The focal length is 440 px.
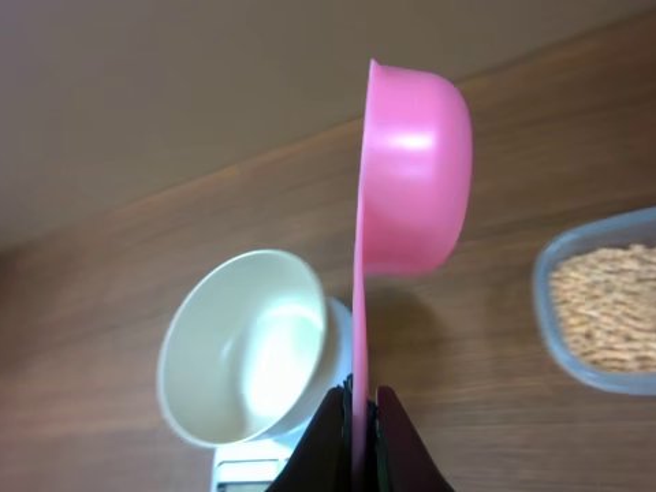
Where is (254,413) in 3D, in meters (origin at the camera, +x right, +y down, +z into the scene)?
(-0.065, 0.153, 0.410)

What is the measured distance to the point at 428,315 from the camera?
0.411 meters

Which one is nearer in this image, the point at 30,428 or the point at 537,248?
the point at 537,248

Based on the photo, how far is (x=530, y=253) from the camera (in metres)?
0.390

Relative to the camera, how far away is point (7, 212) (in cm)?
82.7

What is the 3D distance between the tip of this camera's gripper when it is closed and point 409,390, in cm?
31.2

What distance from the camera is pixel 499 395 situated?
0.346 m

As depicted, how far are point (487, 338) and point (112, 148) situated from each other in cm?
58.9

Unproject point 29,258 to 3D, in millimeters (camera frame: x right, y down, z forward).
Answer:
(-561, 24, 878)

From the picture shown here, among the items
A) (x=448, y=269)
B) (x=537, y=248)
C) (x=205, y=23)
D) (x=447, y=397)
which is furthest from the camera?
(x=205, y=23)

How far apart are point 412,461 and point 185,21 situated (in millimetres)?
546

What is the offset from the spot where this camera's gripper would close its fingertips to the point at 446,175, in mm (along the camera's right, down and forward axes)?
(25, -54, 23)

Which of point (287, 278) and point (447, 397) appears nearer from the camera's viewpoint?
point (447, 397)

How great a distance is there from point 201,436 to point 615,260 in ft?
1.112

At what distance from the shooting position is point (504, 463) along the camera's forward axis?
1.057 ft

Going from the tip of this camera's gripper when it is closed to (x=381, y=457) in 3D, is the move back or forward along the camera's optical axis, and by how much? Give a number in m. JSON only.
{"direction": "back", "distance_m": 0.030}

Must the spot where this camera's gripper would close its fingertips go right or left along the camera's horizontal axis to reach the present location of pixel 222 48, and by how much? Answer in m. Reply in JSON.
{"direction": "left", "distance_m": 0.129}

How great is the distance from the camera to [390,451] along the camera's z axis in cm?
6.5

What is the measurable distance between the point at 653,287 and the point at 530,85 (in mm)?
293

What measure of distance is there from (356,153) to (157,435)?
0.403 m

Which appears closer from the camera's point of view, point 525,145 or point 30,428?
point 525,145

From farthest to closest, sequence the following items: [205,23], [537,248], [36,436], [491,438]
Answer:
[36,436] > [205,23] > [537,248] > [491,438]

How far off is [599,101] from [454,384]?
32.1 cm

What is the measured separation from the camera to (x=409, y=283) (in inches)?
17.29

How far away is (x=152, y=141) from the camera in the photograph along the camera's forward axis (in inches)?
26.01

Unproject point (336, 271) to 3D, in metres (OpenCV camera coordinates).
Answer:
(0.011, 0.028, 0.492)

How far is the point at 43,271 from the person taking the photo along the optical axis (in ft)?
2.709
